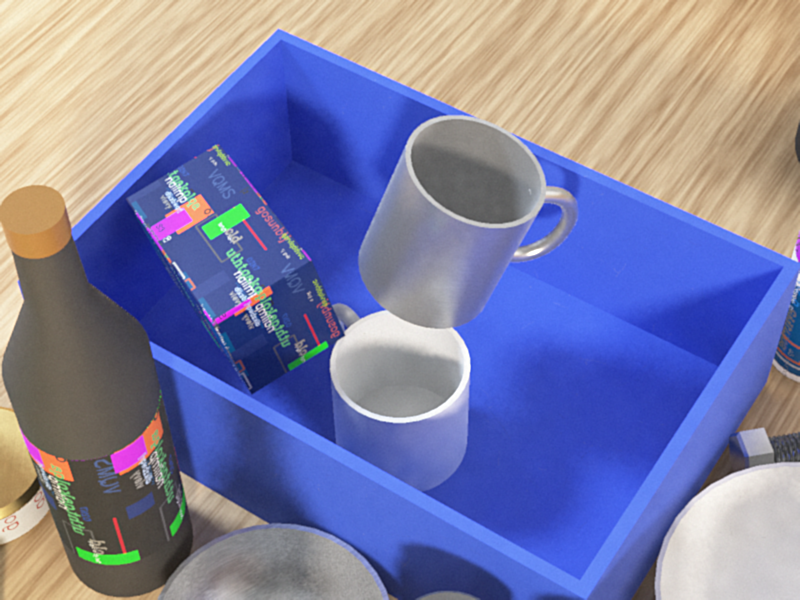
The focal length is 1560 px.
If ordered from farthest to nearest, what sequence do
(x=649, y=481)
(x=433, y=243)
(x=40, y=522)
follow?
1. (x=40, y=522)
2. (x=433, y=243)
3. (x=649, y=481)

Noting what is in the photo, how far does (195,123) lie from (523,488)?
0.310 meters

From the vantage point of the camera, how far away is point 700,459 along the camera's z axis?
2.974 feet

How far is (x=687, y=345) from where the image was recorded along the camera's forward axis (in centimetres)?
101.6

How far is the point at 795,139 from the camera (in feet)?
3.718

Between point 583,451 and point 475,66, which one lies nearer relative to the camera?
point 583,451

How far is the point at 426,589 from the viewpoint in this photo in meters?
0.882

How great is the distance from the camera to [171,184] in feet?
3.093

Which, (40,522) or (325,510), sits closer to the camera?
(325,510)

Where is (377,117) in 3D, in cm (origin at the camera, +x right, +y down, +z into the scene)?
(-1.5, -12.2, 103.8)

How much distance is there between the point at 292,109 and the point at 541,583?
42.9 centimetres

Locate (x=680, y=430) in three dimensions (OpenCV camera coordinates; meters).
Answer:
(0.152, 0.071, 0.842)

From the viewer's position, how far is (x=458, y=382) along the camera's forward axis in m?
0.957

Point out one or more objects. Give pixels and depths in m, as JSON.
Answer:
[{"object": "bottle", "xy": [90, 410], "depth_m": 0.771}, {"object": "mug", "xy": [401, 386], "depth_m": 1.001}]

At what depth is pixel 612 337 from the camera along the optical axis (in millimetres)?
1028

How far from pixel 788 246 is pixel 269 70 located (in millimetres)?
377

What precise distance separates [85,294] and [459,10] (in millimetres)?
573

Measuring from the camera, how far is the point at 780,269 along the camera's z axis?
0.916 meters
